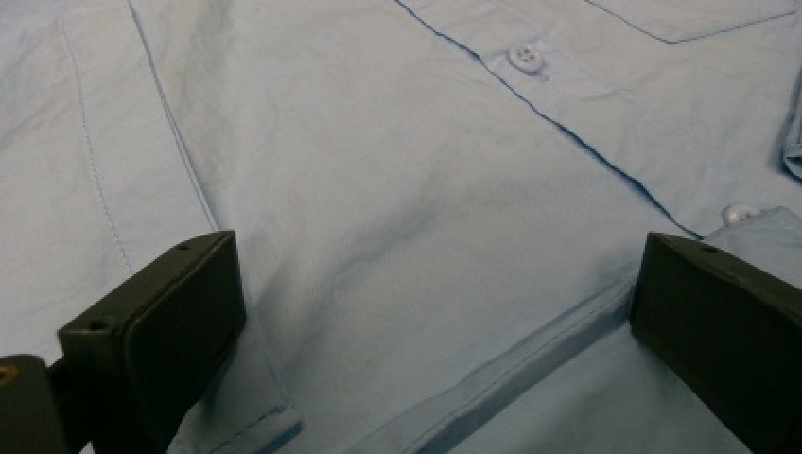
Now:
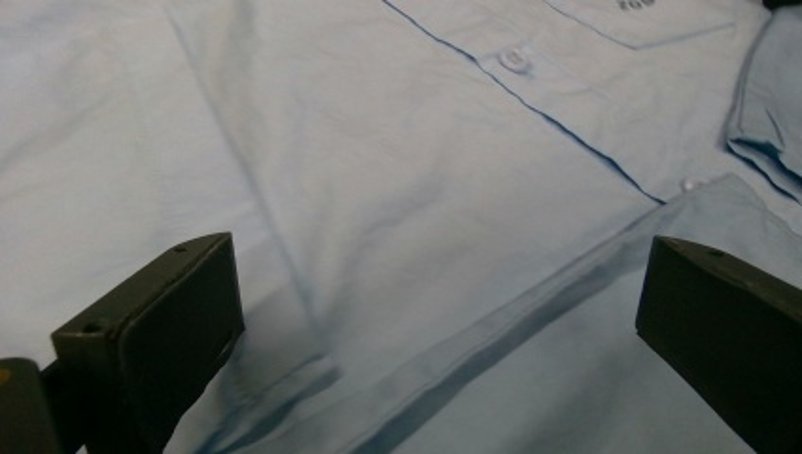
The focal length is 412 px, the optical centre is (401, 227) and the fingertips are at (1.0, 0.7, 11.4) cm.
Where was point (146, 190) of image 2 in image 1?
[90, 212]
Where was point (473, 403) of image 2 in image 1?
out of view
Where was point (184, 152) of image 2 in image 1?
[135, 167]
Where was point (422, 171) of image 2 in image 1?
[410, 194]
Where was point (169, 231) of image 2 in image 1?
[113, 262]
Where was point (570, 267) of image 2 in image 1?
[572, 314]
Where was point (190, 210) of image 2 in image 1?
[137, 237]
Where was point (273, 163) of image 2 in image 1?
[238, 183]
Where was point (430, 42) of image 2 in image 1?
[429, 36]
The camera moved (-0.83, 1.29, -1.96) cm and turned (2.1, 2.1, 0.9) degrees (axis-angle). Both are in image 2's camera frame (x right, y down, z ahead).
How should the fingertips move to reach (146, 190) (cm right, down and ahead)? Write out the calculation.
Match in image 1: (90, 212)
Lens distortion: small
Corrected for the turn = (90, 212) rotated by (-2.1, -2.1, -0.9) degrees = (66, 232)
Disparity in x = 66 − 146 = -80 px
Pixels from centre = 66 − 401 = -335 px
Depth = (focal length × move right − pixels from centre × move ahead) ÷ disparity = (412 × (-0.83) − (-335) × (-1.96)) ÷ (-80) = (-341.96 − 656.6) ÷ (-80) = -998.56 ÷ (-80) = 12.5 cm
Right of the camera = (x − centre x) × depth ÷ focal length = (146 − 401) × 12.5 ÷ 412 = -7.7 cm
Down from the camera = (y − centre y) × depth ÷ focal length = (190 − 227) × 12.5 ÷ 412 = -1.1 cm
Offset = (right, down, depth) − fingertips = (-7.7, -1.1, 12.5) − (1.0, 0.7, 11.4) = (-8.7, -1.8, 1.1) cm
Would the fingertips close on that exact spot? no
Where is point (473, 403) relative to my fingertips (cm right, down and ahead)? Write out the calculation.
Match in image 1: out of view, so can't triangulate
Depth by eye ≈ 9.7 cm
Right of the camera = (x − centre x) × depth ÷ focal length = (473 − 401) × 9.7 ÷ 412 = 1.7 cm
Down from the camera = (y − centre y) × depth ÷ focal length = (403 − 227) × 9.7 ÷ 412 = 4.1 cm
Offset = (right, down, depth) − fingertips = (1.7, 4.1, 9.7) − (1.0, 0.7, 11.4) = (0.7, 3.4, -1.7) cm
Would the fingertips close on that exact spot? no
